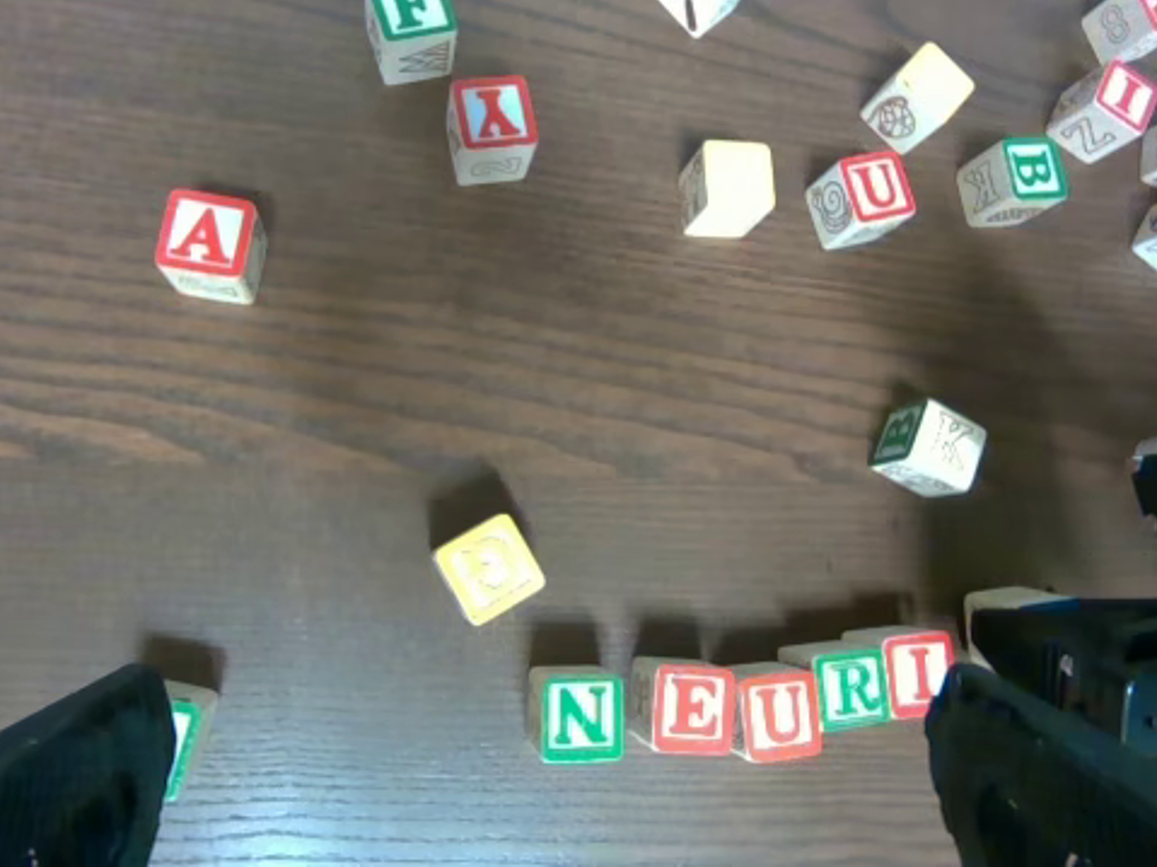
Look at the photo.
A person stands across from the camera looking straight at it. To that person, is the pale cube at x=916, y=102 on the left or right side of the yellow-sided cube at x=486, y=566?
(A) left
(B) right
(A)
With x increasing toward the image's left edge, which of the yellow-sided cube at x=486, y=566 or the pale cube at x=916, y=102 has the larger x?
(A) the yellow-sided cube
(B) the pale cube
(A)
